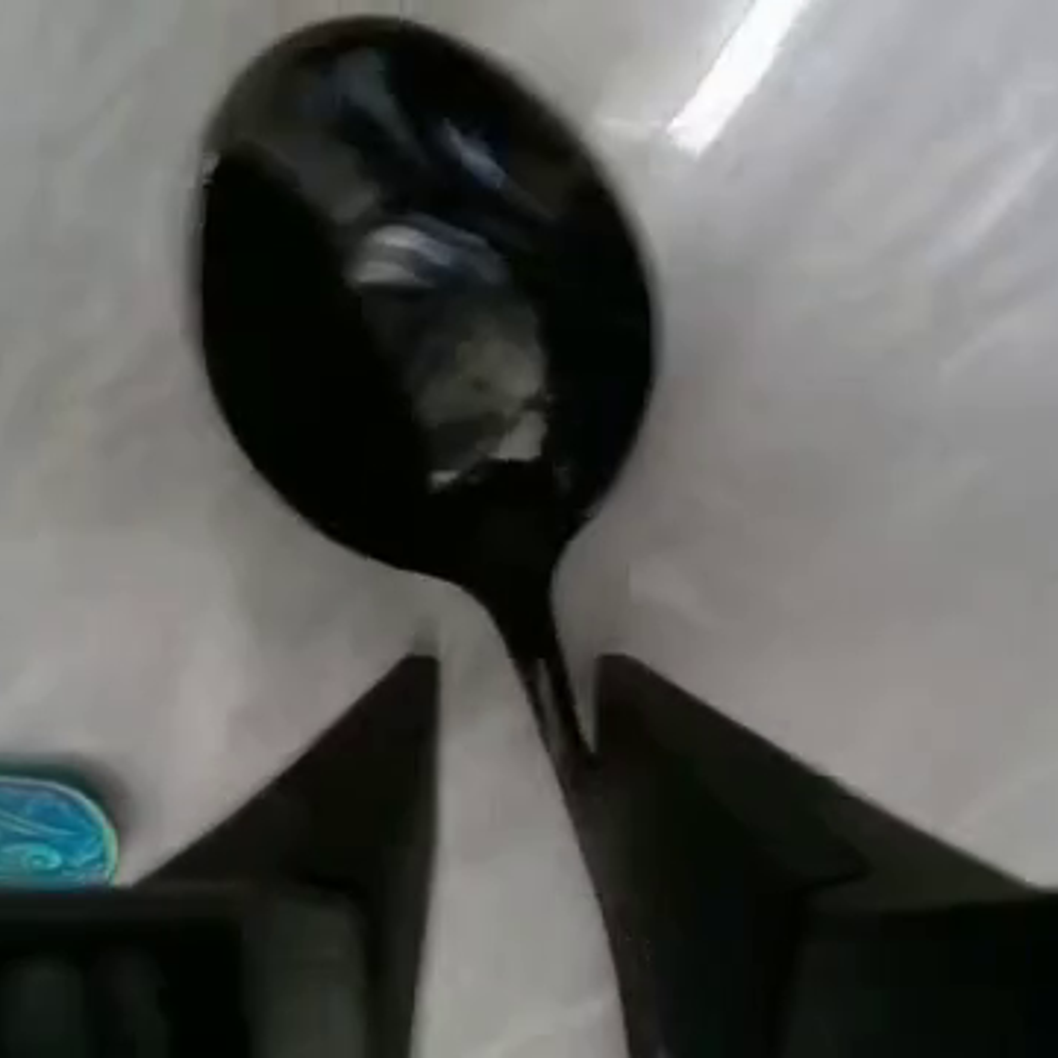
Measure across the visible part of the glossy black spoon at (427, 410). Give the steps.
Physical span ≈ 3.8 cm
Edge pixels: (313, 522), (623, 221)
Span in the image = √((623 - 313)² + (522 - 221)²) = 432 px
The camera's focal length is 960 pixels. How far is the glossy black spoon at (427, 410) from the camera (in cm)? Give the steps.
Depth = focal length · physical span / span in the image = 960 · 3.8 / 432 = 8.4 cm
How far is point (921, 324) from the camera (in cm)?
8.7
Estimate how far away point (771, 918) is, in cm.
6.3
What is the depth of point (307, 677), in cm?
10.1
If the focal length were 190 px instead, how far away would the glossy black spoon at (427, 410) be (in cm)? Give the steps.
Depth = focal length · physical span / span in the image = 190 · 3.8 / 432 = 1.7 cm
